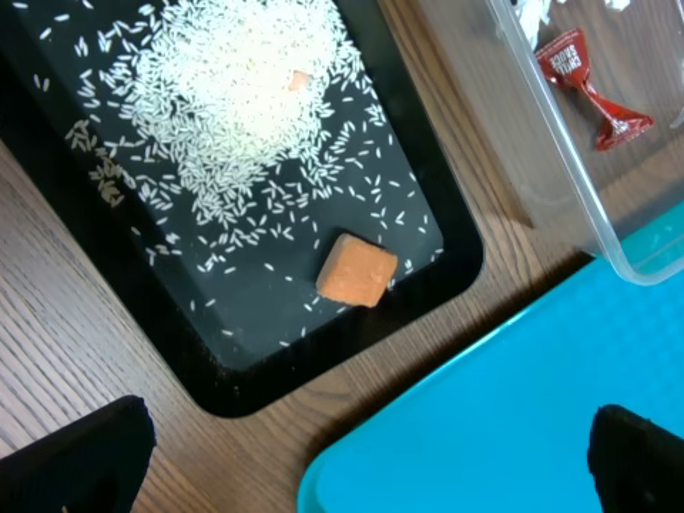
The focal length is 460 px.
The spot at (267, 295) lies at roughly 11.5 in from the camera.
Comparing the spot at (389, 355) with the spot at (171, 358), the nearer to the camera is the spot at (171, 358).
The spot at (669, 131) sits 12.3 in from the camera.
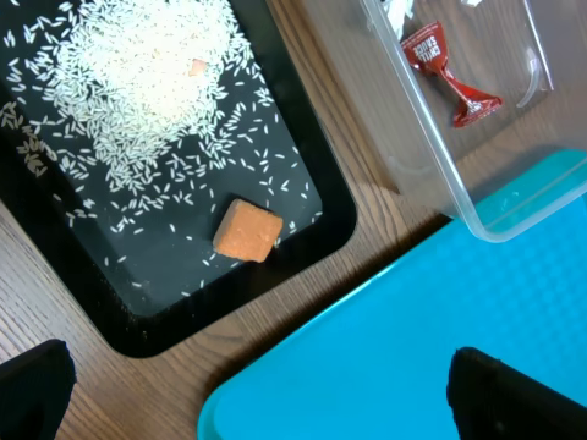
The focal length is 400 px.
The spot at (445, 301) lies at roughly 14.2 in from the camera.
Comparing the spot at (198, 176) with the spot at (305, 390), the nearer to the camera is the spot at (198, 176).
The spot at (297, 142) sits 11.3 in from the camera.
